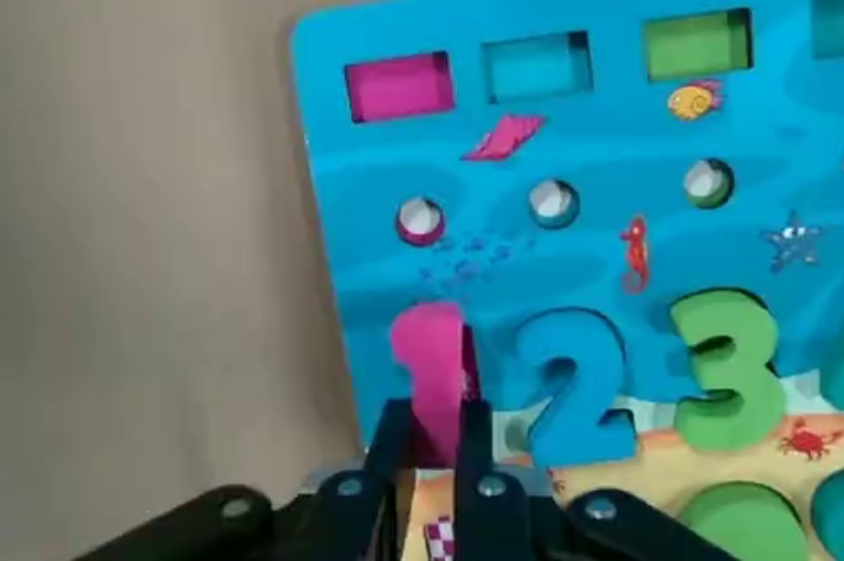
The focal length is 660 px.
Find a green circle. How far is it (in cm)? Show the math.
Location: (738, 516)
Opposite edges: (703, 492), (807, 557)
Apparent span = sqrt((807 - 703)**2 + (557 - 492)**2) = 123 px
True span ~ 3.1 cm
Depth = focal length * true span / apparent span = 660 * 3.1 / 123 = 16.6 cm
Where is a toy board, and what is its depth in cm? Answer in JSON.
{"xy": [676, 207], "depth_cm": 15.7}
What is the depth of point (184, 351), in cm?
17.5
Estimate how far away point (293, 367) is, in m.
0.175
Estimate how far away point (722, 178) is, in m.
0.158
